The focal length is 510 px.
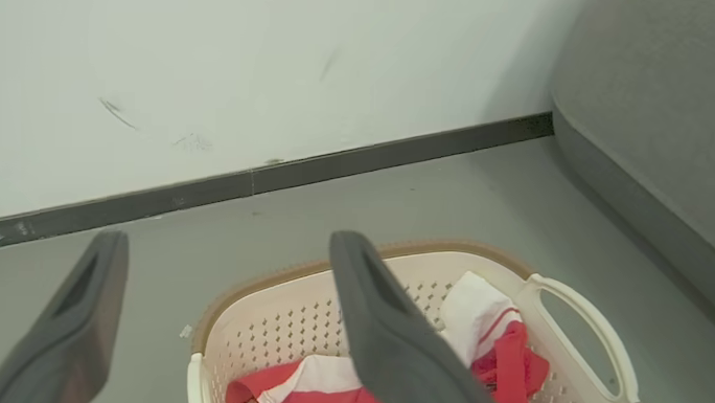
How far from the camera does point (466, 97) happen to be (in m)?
0.745

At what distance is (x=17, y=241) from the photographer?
0.594 metres

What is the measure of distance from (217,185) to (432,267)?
33.3 centimetres

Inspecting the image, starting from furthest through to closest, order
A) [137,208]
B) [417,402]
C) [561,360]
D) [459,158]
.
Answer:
[459,158] > [137,208] > [561,360] > [417,402]

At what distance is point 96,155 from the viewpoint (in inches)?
22.64

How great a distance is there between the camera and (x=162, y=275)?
23.29 inches

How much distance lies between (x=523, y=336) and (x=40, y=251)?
1.798ft

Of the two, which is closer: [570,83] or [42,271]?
[42,271]

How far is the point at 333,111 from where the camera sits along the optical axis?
0.673 metres

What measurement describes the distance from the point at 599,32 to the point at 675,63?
101 millimetres

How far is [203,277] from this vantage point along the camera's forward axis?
598mm

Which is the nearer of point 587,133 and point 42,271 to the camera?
point 42,271

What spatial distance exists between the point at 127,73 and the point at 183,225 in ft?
0.725

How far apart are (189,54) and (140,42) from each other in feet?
0.183

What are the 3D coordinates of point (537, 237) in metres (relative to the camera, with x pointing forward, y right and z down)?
(0.712, 0.221, 0.044)

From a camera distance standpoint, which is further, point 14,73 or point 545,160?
point 545,160

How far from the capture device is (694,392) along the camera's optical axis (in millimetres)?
585

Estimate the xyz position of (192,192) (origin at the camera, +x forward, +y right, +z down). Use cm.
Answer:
(67.1, -22.3, -1.2)

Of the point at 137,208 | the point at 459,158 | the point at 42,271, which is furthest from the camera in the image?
the point at 459,158

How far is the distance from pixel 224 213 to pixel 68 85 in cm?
26.2

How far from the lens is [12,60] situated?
0.453 metres

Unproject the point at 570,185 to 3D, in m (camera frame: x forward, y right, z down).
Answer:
(0.789, 0.289, -0.024)

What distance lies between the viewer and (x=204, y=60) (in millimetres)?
544
